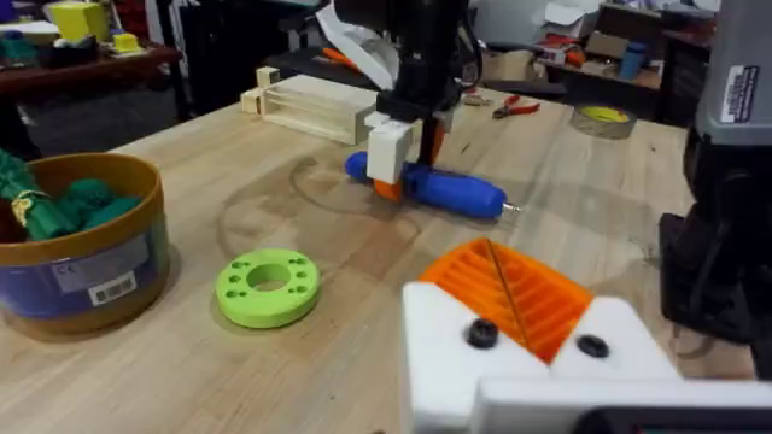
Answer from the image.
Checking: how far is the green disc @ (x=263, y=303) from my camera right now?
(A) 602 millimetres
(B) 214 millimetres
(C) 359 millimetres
C

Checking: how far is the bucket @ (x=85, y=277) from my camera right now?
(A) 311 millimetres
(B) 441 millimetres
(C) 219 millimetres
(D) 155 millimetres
A

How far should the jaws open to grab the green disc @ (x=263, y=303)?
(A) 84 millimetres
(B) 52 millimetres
A

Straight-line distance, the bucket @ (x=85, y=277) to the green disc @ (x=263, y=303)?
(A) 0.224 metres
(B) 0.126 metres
B

